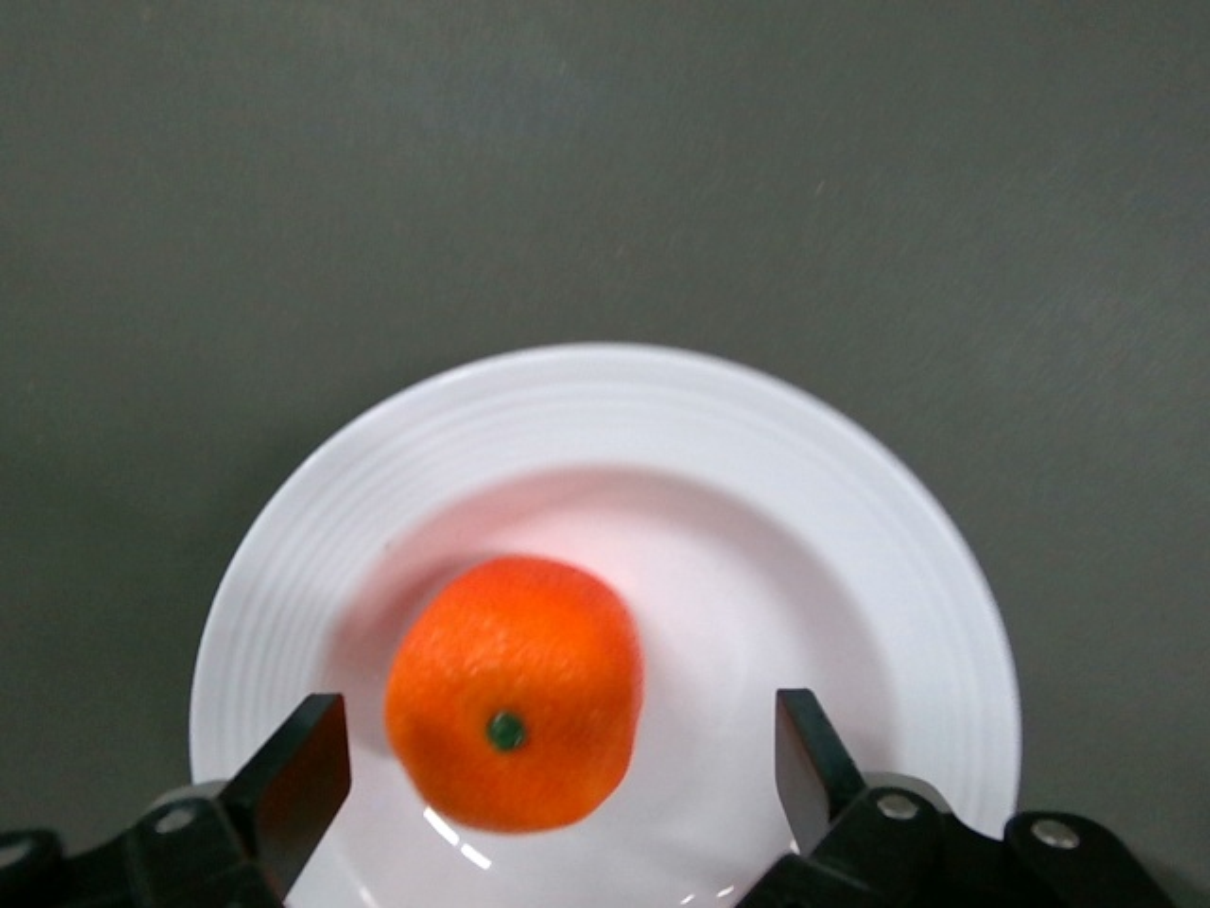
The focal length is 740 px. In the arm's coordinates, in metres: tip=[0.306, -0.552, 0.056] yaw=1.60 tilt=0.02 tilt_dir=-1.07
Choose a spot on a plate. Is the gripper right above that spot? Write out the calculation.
Plate: pixel (779, 557)
Going straight down, the gripper lands at: (566, 727)
Offset right in the image: about 0.056 m
Offset up in the image: about 0.031 m
Image right, in the arm's axes = (cos(yaw), sin(yaw)) = (cos(1.60), sin(1.60)) = (-0.029, 1.000)
Image up, in the arm's axes = (-sin(yaw), cos(yaw)) = (-1.000, -0.029)
Move = offset right * image right + offset up * image up = 0.056 * (-0.029, 1.000) + 0.031 * (-1.000, -0.029) = (-0.033, 0.055) m
Target = tip + move = (0.306, -0.552) + (-0.033, 0.055) = (0.273, -0.497) m
Distance to move = sqrt((-0.033)^2 + 0.055^2) = 0.064 m
Lined up (within 0.02 m)? 0.064 >= 0.02, so no
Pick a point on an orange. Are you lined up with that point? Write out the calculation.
Orange: pixel (515, 685)
Going straight down, the gripper lands at: (566, 727)
Offset right in the image: about -0.012 m
Offset up in the image: about 0.010 m
Image right, in the arm's axes = (cos(yaw), sin(yaw)) = (cos(1.60), sin(1.60)) = (-0.029, 1.000)
Image up, in the arm's axes = (-sin(yaw), cos(yaw)) = (-1.000, -0.029)
Move = offset right * image right + offset up * image up = -0.012 * (-0.029, 1.000) + 0.010 * (-1.000, -0.029) = (-0.010, -0.012) m
Target = tip + move = (0.306, -0.552) + (-0.010, -0.012) = (0.296, -0.564) m
Distance to move = sqrt((-0.010)^2 + (-0.012)^2) = 0.016 m
Lined up (within 0.02 m)? 0.016 < 0.02, so yes
